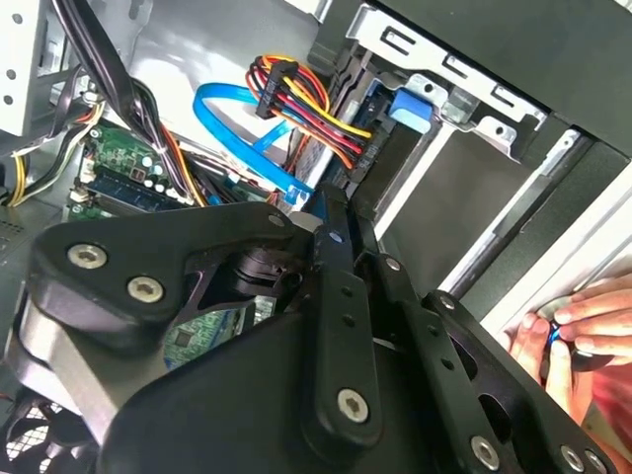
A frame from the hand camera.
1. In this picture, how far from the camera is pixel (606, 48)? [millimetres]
About 133 millimetres.
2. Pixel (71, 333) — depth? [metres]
The depth is 0.06 metres.
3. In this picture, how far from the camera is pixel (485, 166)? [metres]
Its depth is about 0.22 metres.
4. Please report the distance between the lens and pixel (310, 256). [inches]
Roughly 4 inches from the viewpoint.
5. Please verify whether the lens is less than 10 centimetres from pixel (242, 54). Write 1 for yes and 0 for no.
0
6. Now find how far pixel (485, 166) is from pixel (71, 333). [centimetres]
Approximately 22 centimetres.
